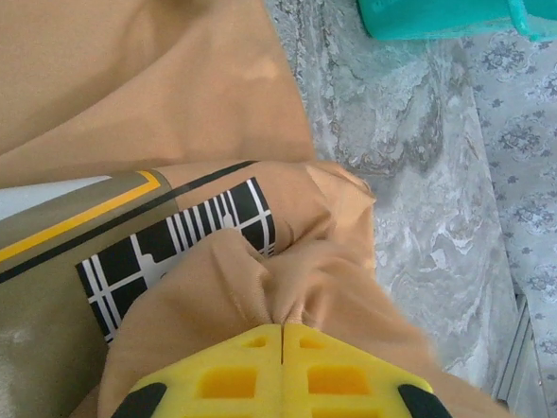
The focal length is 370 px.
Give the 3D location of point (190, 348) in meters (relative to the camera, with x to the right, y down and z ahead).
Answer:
(-0.025, 0.039, 0.103)

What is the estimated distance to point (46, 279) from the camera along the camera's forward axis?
0.10 m

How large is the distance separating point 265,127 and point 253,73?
1.06 inches

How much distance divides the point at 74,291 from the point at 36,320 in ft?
0.04

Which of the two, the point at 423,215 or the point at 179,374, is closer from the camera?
the point at 179,374

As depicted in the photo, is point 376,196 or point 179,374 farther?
point 376,196

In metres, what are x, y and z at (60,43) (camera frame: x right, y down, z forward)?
(-0.075, -0.057, 0.126)

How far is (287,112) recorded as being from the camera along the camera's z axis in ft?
0.67

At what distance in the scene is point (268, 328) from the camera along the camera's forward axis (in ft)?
0.28

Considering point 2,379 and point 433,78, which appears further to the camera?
point 433,78

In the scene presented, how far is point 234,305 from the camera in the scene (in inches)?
4.02

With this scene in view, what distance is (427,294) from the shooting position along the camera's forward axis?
12.95 inches

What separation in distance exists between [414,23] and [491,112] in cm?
34.5

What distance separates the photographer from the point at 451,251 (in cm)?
38.0

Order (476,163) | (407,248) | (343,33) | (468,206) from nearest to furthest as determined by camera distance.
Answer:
1. (343,33)
2. (407,248)
3. (468,206)
4. (476,163)

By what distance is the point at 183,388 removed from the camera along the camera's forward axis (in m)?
0.06

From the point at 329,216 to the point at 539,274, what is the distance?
1.811ft

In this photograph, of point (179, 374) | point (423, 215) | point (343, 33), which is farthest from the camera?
point (423, 215)

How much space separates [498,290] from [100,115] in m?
0.53

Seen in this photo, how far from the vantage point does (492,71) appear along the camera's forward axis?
1.686 feet

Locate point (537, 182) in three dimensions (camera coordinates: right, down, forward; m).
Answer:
(0.370, -0.037, 0.527)

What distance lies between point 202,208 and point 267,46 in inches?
4.06

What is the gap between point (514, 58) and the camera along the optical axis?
49.3 centimetres
